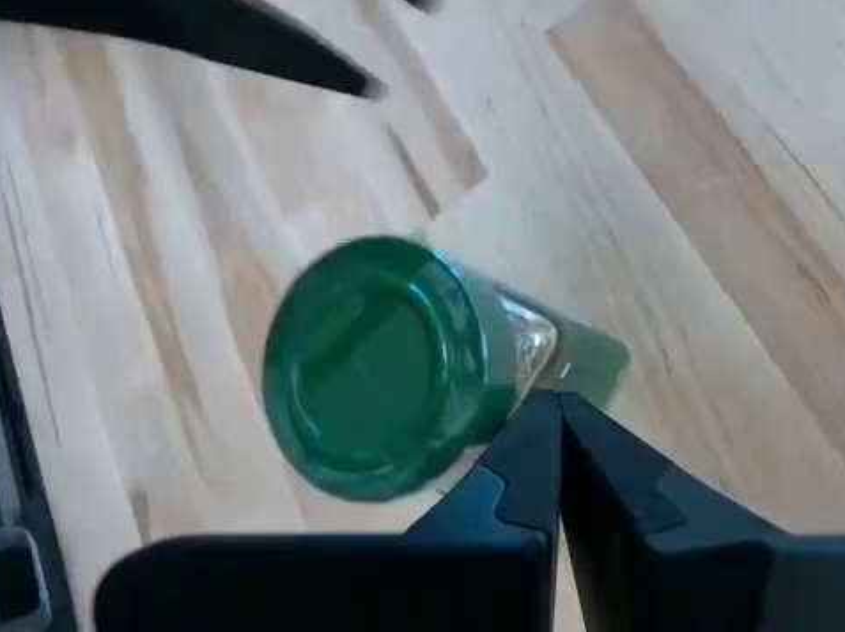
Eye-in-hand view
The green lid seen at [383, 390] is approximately 4.1 cm in width.
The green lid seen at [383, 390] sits 8.9 cm from the camera.
